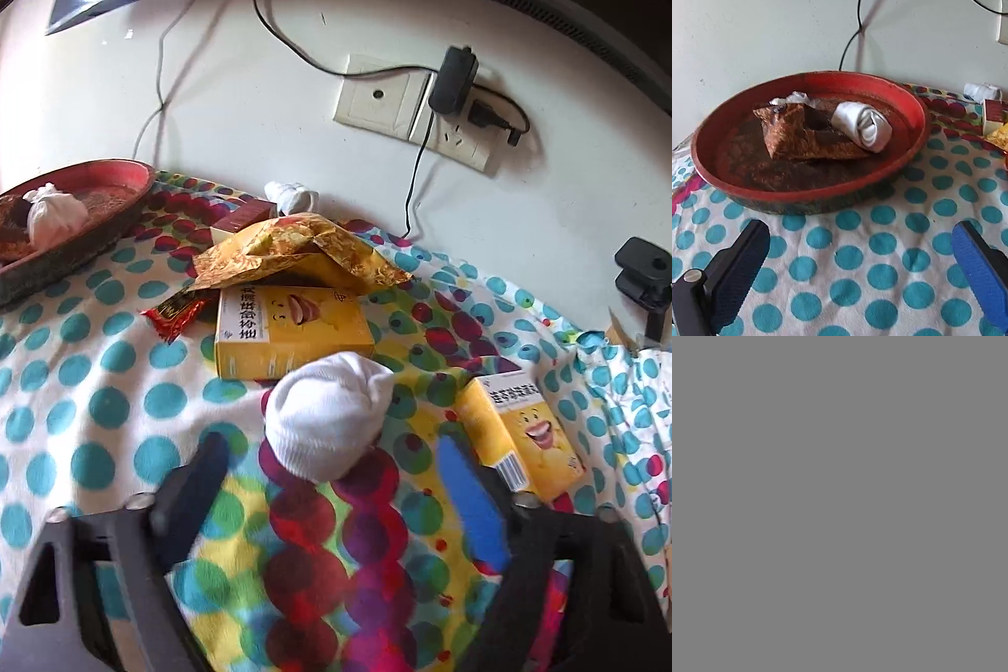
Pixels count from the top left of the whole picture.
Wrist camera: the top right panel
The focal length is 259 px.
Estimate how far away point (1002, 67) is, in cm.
42.6
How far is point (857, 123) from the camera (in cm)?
29.7
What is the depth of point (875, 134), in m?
0.288
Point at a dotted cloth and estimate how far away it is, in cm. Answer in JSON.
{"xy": [885, 279], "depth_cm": 18.8}
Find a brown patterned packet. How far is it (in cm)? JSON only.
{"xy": [797, 135], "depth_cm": 26.4}
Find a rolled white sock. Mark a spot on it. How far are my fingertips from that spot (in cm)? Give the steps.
Where the fingertips would meet: pixel (859, 216), depth ≈ 13.1 cm
Rolled white sock: pixel (861, 126), depth ≈ 29.6 cm
Ahead = object depth − fingertip depth = 29.6 − 13.1 = 16.5 cm
Right of the fingertips ≈ 0.2 cm
Down from the fingertips ≈ -6.1 cm
Straight-line distance = √(ahead² + right² + down²) = √(16.5² + 0.2² + (-6.1)²) = 17.6 cm
